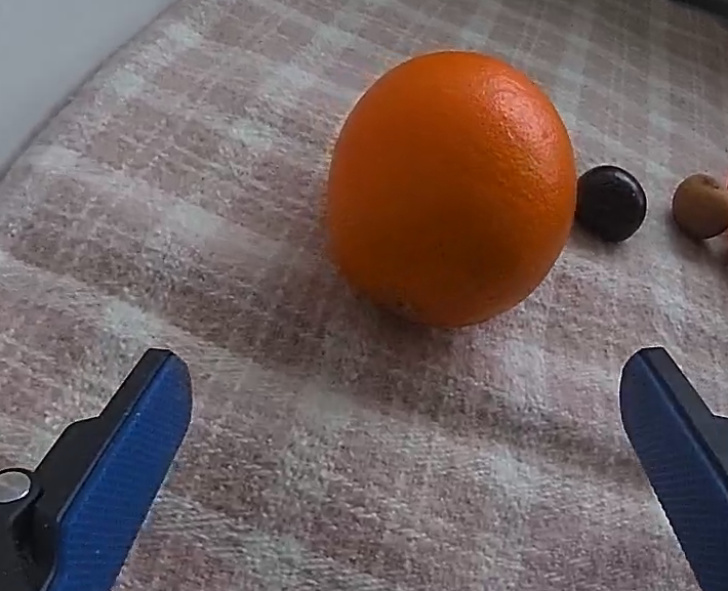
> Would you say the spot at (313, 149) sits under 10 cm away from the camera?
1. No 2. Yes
1.
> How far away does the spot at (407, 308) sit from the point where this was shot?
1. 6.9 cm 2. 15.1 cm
2.
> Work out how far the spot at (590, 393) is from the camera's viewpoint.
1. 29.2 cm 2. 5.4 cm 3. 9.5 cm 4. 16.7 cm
4.
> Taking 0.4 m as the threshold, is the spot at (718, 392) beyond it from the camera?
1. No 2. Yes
1.
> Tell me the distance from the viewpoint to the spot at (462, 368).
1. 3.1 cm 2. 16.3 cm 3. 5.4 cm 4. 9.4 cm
2.
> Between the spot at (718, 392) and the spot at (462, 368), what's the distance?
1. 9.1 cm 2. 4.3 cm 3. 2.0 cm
1.
